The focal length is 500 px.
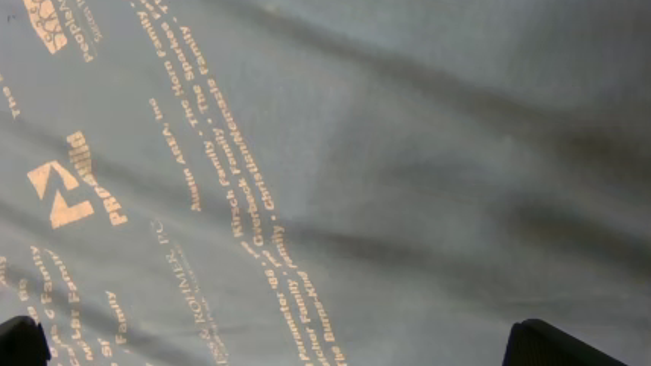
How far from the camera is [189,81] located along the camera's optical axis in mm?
206

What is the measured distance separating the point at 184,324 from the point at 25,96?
151 mm

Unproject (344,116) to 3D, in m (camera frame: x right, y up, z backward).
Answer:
(0.007, 0.025, -0.184)

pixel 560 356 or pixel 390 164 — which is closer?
pixel 560 356

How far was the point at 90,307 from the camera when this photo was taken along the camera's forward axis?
287 millimetres

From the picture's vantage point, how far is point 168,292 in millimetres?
253

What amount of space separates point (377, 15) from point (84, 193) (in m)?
0.185

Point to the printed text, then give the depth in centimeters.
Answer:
(189,242), 23.5 centimeters

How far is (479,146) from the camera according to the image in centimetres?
16.8

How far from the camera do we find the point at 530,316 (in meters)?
0.180

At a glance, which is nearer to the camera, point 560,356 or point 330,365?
point 560,356

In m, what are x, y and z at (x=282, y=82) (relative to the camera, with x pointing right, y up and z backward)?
(-0.017, 0.039, -0.189)

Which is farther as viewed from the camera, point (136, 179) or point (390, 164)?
point (136, 179)

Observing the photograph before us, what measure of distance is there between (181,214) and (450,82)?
0.449 feet

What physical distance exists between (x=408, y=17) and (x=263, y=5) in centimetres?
5.5

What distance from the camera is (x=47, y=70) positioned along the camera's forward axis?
23.9cm

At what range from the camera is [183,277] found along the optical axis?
0.803 ft

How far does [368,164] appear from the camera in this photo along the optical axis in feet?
0.609
